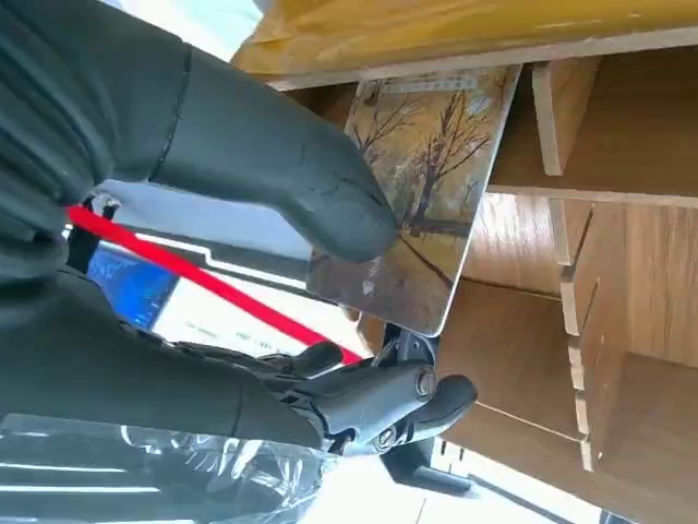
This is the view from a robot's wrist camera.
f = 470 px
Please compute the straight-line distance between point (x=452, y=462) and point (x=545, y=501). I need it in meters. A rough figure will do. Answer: 2.50
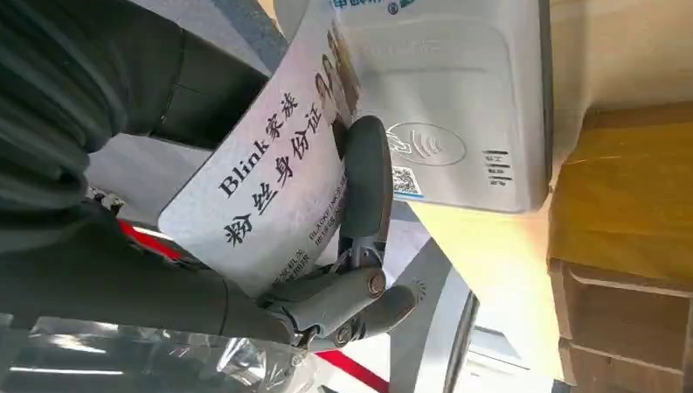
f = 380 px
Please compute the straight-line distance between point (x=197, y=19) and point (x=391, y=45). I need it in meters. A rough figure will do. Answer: 1.51
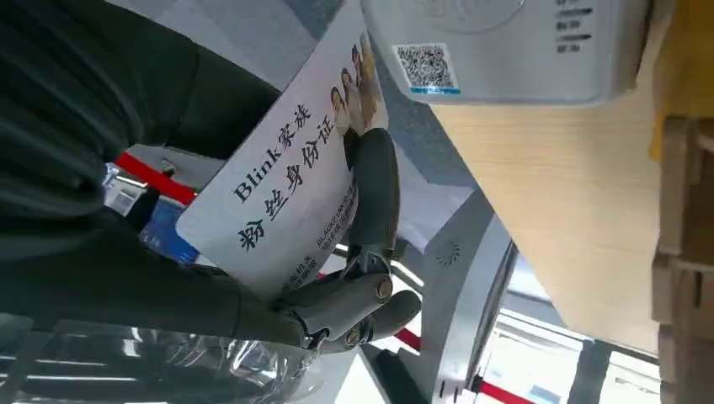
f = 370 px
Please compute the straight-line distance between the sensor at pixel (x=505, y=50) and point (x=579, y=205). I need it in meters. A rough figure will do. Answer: 0.16
